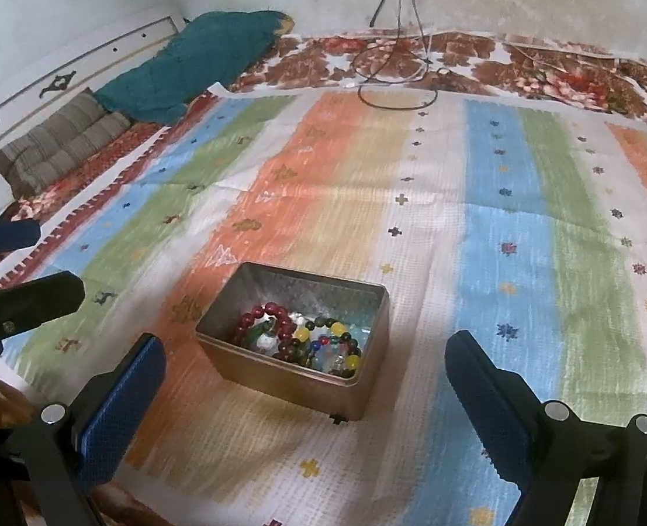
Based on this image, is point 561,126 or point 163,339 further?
point 561,126

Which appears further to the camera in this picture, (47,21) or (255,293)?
(47,21)

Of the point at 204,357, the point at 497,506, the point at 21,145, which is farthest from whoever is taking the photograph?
the point at 21,145

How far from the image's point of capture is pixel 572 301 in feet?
1.06

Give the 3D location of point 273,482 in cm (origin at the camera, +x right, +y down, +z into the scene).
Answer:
(-3.6, 16.6, 23.3)

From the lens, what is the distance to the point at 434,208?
44.5 cm

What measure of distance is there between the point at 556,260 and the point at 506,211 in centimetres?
9.2

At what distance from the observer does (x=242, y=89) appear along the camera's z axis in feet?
2.99

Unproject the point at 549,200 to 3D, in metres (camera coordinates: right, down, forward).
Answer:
(0.321, -0.082, 0.431)

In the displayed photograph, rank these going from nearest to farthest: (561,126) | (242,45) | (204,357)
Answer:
1. (204,357)
2. (561,126)
3. (242,45)

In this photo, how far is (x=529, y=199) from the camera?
1.440ft

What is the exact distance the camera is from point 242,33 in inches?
38.22

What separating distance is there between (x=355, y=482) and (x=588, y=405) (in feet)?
0.71

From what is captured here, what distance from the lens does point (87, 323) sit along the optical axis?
14.98 inches

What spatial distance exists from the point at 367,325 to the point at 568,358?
20.4 centimetres

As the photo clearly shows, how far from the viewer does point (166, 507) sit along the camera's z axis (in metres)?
0.22

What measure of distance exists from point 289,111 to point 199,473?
27.66 inches

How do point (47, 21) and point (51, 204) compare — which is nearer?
point (51, 204)

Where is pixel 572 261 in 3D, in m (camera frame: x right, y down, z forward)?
(0.299, 0.003, 0.357)

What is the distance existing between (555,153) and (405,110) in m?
0.31

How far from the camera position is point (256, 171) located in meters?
0.58

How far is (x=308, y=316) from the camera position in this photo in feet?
1.17

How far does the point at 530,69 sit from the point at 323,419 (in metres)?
0.96
